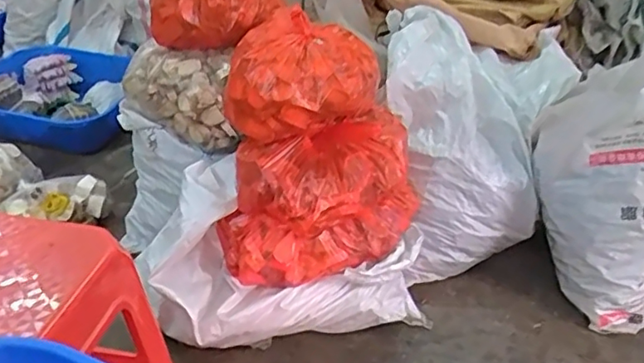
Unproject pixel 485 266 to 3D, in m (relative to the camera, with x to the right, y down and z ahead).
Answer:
(0.413, 0.215, 1.435)

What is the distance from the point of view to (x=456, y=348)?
1209 mm

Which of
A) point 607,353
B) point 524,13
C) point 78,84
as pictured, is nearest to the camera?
point 607,353

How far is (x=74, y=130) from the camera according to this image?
1855mm

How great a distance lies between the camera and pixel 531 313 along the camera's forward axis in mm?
1330

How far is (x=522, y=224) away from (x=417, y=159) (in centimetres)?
33.4

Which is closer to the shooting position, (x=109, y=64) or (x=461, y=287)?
(x=461, y=287)

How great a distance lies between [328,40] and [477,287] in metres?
0.703

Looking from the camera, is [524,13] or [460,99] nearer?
[460,99]

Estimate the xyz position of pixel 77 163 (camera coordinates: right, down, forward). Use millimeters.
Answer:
(-790, -59, 1826)

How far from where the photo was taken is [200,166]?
46.82 inches

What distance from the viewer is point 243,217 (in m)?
1.154

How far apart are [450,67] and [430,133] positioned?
0.564ft

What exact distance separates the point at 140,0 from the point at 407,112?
4.289 feet

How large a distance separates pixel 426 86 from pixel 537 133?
0.927ft

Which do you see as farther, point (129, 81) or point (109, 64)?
point (109, 64)

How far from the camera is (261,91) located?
3.515ft

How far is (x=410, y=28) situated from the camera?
1.396 m

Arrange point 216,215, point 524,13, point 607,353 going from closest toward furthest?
point 216,215 < point 607,353 < point 524,13

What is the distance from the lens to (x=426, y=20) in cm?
148.2

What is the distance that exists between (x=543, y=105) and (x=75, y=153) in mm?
1424

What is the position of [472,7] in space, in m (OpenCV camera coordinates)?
(0.466, -0.537, 1.775)

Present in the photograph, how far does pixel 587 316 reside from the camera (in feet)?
4.273
